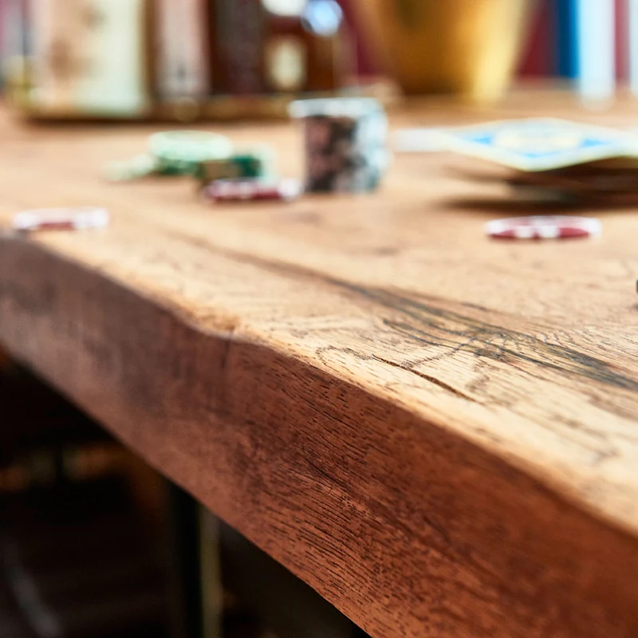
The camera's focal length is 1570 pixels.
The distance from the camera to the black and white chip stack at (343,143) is 25.6in.
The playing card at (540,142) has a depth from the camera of 24.0in.
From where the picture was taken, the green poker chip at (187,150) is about 29.7in away.
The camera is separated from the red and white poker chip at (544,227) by 20.8in.
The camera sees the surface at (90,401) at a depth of 20.4in.
